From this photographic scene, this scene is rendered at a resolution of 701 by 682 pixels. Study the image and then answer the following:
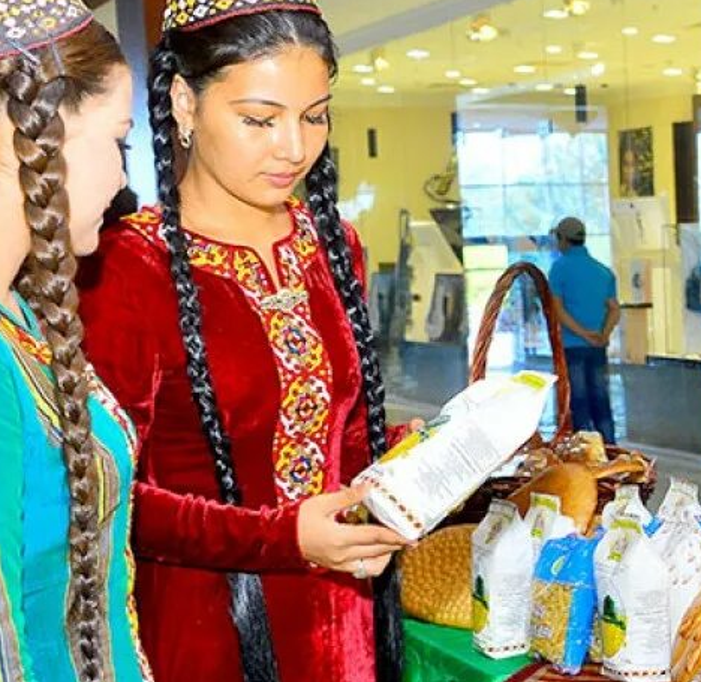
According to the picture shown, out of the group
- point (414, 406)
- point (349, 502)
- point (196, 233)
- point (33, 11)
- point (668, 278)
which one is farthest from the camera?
point (414, 406)

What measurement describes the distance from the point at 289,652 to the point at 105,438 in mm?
561

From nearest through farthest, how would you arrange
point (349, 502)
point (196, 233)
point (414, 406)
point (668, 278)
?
point (349, 502) → point (196, 233) → point (668, 278) → point (414, 406)

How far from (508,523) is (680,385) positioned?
6.93m

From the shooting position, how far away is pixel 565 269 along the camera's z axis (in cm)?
773

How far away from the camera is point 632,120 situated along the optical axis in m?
8.94

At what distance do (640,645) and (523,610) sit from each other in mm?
183

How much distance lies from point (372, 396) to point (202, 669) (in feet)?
1.25

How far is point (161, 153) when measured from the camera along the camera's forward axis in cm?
165

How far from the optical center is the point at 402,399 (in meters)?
11.1

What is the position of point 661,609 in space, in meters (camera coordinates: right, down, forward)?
(0.33, 0.29, 1.50)

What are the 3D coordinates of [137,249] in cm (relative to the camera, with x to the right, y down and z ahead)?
(-25, -11, 162)

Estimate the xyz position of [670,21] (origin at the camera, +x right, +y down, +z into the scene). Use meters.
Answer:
(1.94, -1.93, 8.50)

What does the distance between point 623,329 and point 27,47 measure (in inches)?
312

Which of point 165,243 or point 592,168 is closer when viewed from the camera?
point 165,243

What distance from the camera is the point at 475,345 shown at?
2.03 metres

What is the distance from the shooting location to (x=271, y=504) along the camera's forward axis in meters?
1.61

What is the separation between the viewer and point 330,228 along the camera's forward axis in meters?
1.75

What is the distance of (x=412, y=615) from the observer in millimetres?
1859

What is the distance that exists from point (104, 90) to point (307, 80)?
1.57ft

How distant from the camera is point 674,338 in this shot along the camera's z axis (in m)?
8.43

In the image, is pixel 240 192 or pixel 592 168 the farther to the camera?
pixel 592 168

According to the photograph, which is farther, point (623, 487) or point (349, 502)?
point (623, 487)
